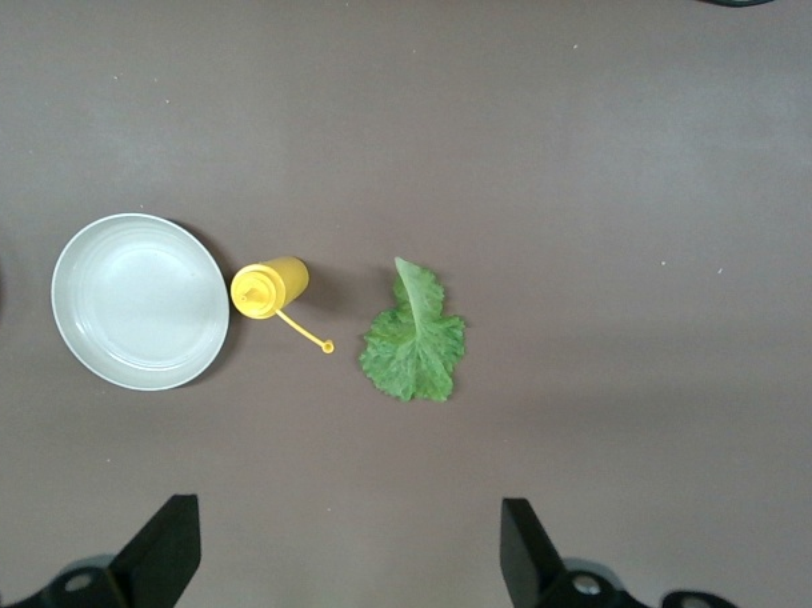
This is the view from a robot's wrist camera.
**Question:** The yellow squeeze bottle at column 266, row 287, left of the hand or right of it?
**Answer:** left

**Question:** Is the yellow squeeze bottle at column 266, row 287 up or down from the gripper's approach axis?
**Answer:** up

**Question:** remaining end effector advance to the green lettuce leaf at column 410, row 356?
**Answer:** 41.3cm

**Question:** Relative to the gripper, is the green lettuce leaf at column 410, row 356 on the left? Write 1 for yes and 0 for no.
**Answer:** 0

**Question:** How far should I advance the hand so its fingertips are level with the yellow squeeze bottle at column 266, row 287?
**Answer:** 27.6cm

